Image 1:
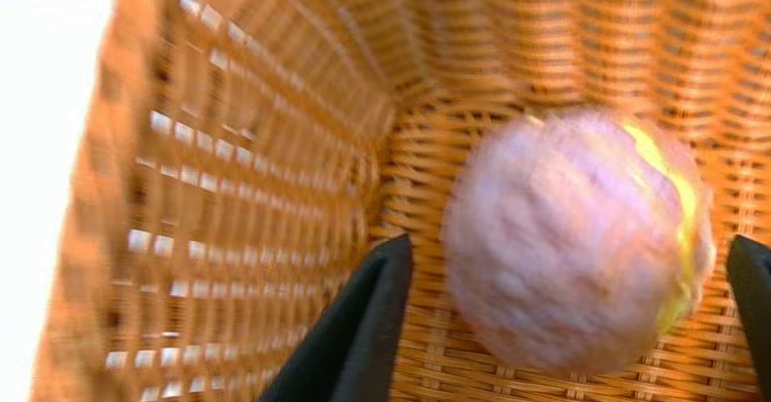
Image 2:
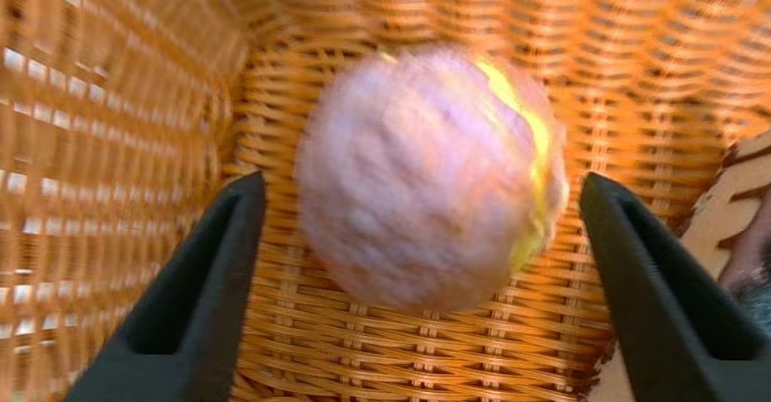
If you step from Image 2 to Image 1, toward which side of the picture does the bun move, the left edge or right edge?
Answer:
right edge
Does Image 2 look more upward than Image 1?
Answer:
no
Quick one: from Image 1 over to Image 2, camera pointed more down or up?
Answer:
down
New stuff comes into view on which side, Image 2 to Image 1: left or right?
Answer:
left
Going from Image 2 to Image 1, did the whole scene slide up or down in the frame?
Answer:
down
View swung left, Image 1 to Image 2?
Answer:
no
